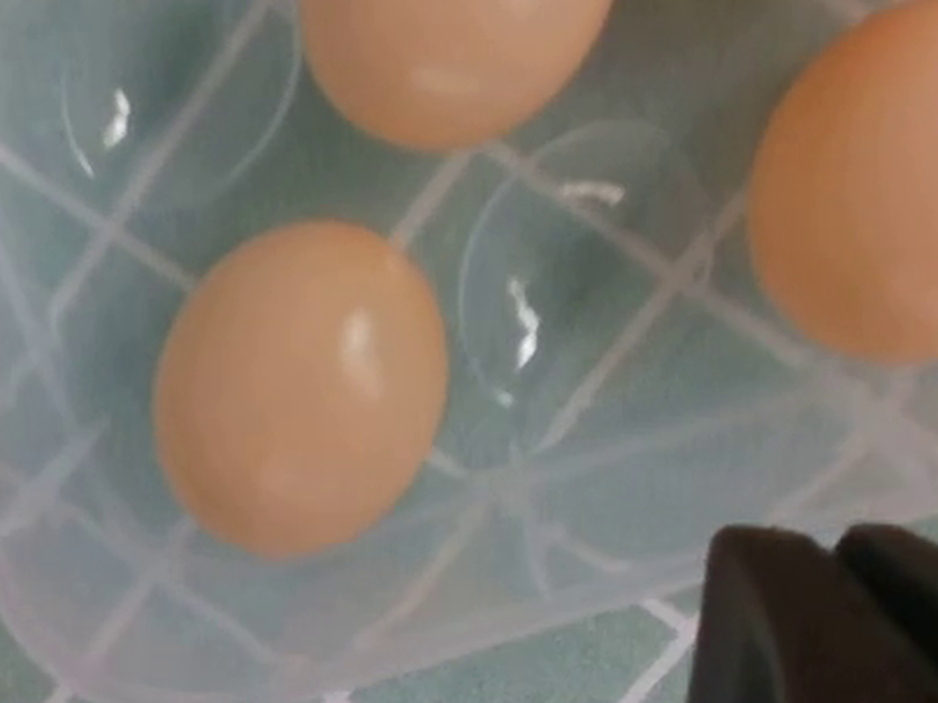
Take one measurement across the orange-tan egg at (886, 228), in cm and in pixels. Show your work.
True size ~ 4.7 cm
Edges: (886, 10), (886, 360)
Size in the image = 360 - 10 = 350 px
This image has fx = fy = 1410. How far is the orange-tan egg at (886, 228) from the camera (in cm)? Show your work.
Depth = focal length * true size / size in the image = 1410 * 4.7 / 350 = 18.9 cm
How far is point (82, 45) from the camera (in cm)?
22.8
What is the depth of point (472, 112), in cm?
18.5
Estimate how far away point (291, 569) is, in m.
0.25
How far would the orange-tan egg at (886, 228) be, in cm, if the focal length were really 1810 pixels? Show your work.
Depth = focal length * true size / size in the image = 1810 * 4.7 / 350 = 24.3 cm
